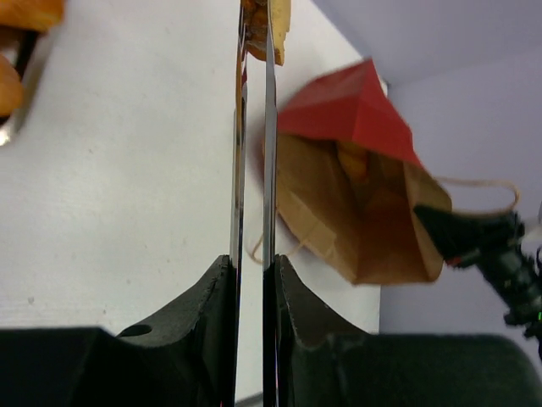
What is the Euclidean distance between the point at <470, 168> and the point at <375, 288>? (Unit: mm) ~375 mm
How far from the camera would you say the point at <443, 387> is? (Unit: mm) 31 mm.
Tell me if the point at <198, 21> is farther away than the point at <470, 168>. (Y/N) N
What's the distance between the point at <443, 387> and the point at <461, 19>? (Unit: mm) Looks like 853 mm.
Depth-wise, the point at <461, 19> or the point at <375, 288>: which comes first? The point at <461, 19> is the nearer one.
